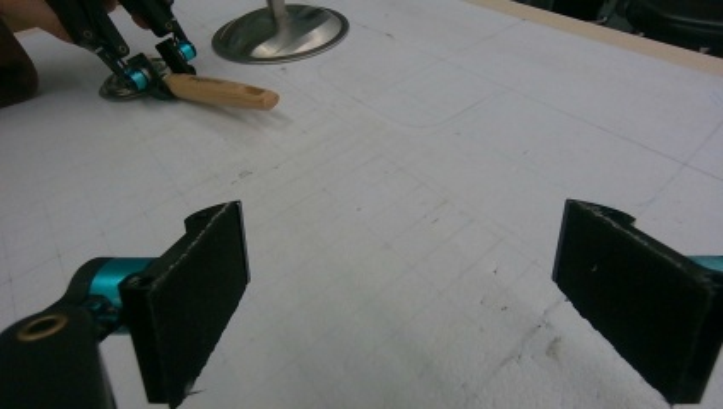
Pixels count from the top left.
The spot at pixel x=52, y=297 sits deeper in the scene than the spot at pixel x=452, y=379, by 3.6 centimetres.
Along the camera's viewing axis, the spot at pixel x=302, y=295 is 18.3 centimetres out.
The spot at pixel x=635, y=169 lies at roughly 23.1 centimetres from the camera.
